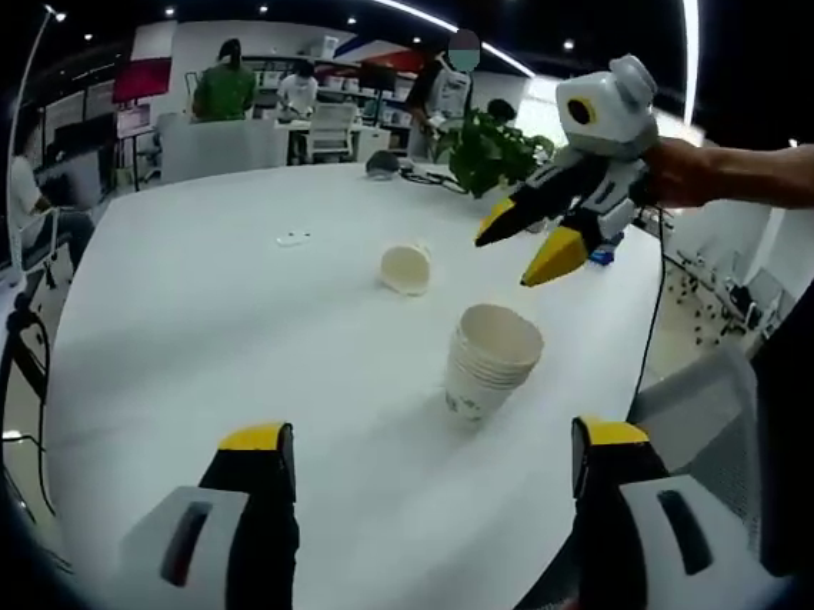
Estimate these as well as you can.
0.2 metres wide hole, the single cream-white paper cup pass or not
Yes.
distance the single cream-white paper cup at (404, 265) and the round white table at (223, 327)
(in m) Number only.
0.263
Looking at this photo, what's the depth of the round white table (m)? Number only.
0.301
